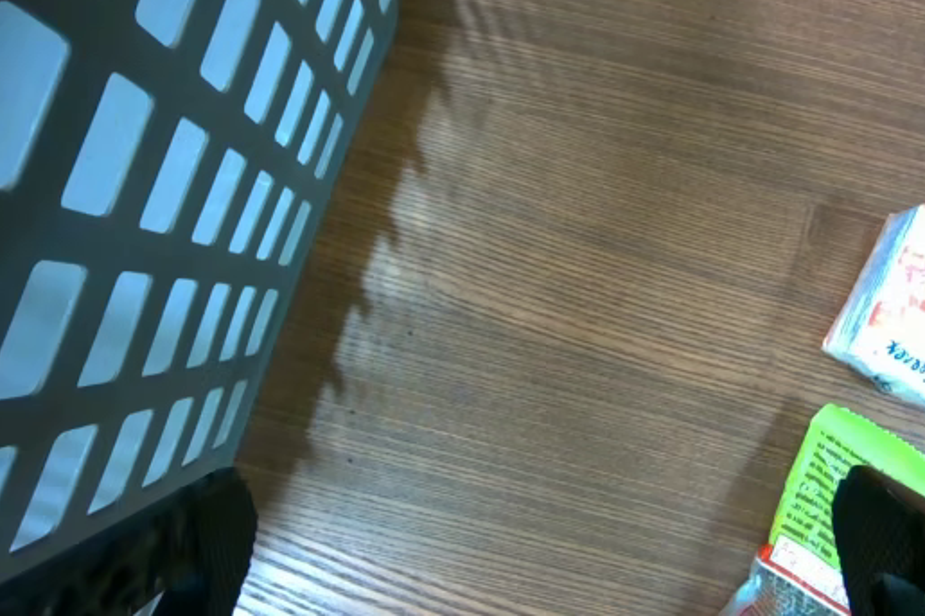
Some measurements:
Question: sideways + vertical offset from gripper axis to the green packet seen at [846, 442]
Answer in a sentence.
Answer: Shift 13.0 cm right and 9.6 cm down.

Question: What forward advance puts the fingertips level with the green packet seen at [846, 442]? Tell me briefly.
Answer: Roughly 12.7 cm.

